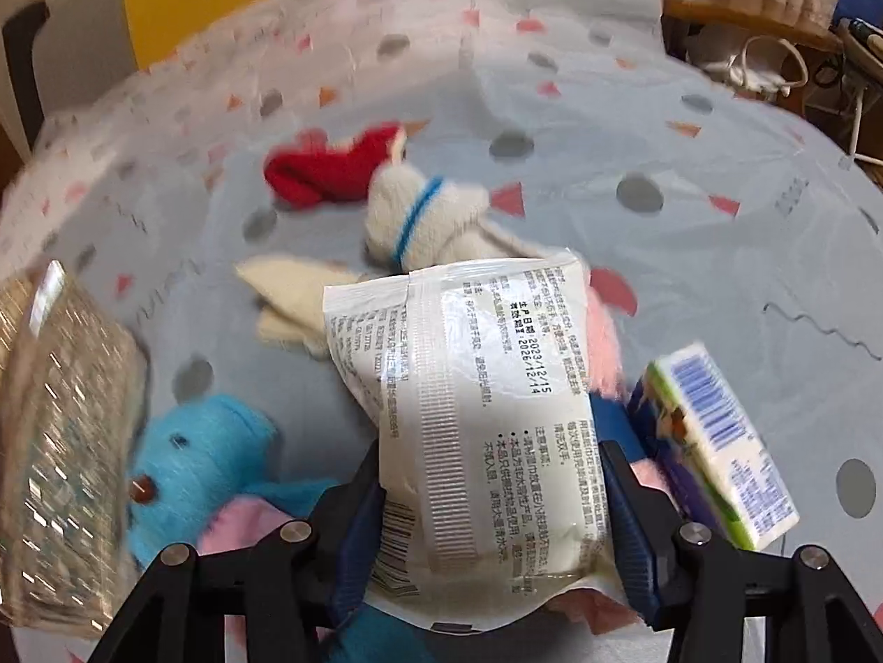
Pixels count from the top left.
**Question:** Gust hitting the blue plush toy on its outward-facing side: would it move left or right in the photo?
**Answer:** right

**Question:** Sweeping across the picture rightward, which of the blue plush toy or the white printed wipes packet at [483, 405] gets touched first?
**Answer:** the blue plush toy

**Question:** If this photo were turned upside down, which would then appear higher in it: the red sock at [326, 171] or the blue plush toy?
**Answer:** the blue plush toy

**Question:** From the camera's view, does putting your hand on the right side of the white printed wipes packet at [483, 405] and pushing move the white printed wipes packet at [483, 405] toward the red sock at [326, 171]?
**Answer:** yes

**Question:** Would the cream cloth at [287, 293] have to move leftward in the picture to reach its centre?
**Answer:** no

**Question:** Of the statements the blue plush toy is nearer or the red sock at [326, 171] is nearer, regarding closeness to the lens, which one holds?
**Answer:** the blue plush toy is nearer

